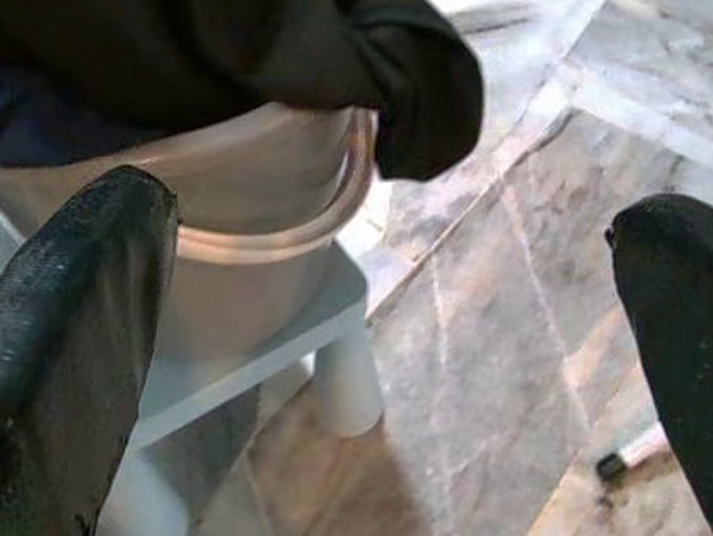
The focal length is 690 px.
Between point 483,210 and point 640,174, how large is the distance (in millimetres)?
247

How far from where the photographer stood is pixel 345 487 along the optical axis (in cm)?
76.7

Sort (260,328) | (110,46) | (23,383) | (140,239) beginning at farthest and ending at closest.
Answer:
(260,328)
(110,46)
(140,239)
(23,383)

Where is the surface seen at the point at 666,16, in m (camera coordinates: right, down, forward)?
(0.546, -0.444, 1.204)

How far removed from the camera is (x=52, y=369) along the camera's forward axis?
6.3cm

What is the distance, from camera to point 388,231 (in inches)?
36.96

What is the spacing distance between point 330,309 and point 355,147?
0.609 ft

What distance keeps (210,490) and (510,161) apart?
60.2 cm

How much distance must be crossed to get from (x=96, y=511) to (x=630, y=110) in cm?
113.2

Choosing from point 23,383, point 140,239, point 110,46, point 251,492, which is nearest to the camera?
point 23,383

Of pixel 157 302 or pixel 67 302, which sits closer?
pixel 67 302

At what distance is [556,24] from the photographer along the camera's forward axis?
118.3cm

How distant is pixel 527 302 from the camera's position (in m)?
0.89

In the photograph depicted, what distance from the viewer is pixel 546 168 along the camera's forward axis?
101.1 cm

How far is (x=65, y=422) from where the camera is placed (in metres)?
0.07

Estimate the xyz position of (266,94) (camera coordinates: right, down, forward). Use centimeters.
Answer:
(-4.2, -7.9, 31.4)

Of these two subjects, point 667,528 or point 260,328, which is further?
point 667,528

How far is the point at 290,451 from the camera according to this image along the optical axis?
0.78 m

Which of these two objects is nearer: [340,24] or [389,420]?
[340,24]

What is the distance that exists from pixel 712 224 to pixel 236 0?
24.8 cm

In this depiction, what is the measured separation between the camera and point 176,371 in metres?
0.55

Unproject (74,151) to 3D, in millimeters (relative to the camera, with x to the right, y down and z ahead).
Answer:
(-123, -50, 295)

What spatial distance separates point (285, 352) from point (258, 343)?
0.092 ft
